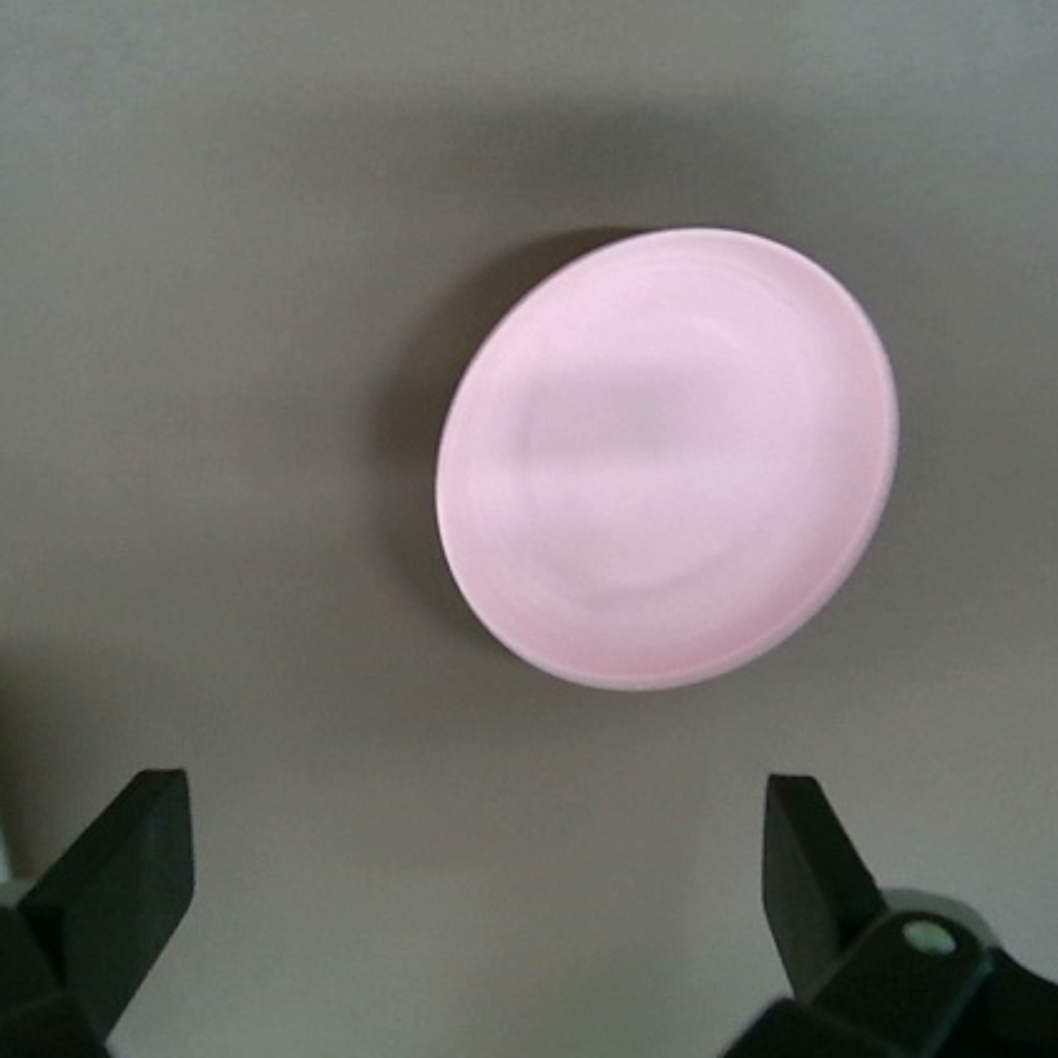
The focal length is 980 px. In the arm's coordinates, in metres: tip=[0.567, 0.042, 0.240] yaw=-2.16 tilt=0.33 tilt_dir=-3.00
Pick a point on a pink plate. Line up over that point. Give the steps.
Pink plate: at (667, 468)
Spot straight below the gripper: (371, 426)
Error right in the picture ≈ 0.125 m
Error up in the picture ≈ -0.030 m
Picture right, in the arm's axes = (cos(yaw), sin(yaw)) = (cos(-2.16), sin(-2.16)) = (-0.556, -0.831)
Picture up, in the arm's axes = (-sin(yaw), cos(yaw)) = (0.831, -0.556)
Move = error right × picture right + error up × picture up = 0.125 × (-0.556, -0.831) + (-0.030) × (0.831, -0.556) = (-0.094, -0.087) m
Target = tip + move = (0.567, 0.042) + (-0.094, -0.087) = (0.473, -0.045) m
Length of the move = √((-0.094)² + (-0.087)²) = 0.128 m
Lined up before moving (within 0.02 m)? 0.128 ≥ 0.02, so no
